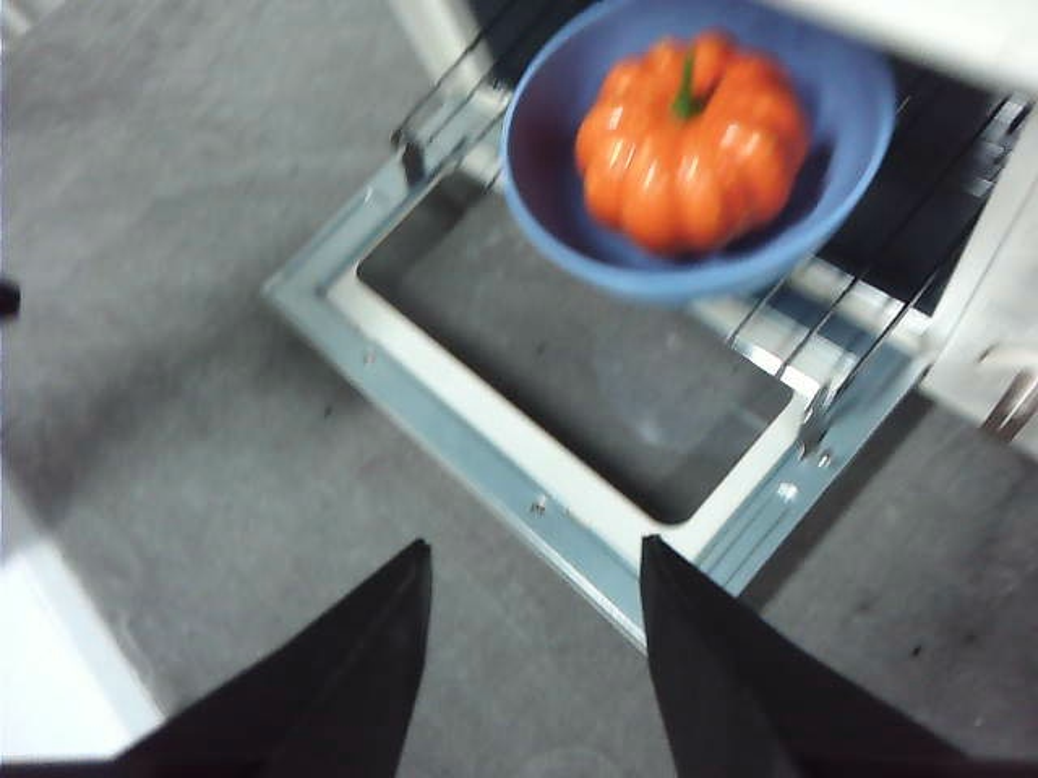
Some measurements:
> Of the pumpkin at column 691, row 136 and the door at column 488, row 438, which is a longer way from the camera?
Depth comparison of the pumpkin at column 691, row 136 and the door at column 488, row 438: the farther is the door.
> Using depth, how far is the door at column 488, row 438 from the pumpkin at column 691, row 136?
The estimated distance from the pumpkin at column 691, row 136 to the door at column 488, row 438 is 15.7 cm.
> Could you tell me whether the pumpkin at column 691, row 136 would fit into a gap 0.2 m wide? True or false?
true
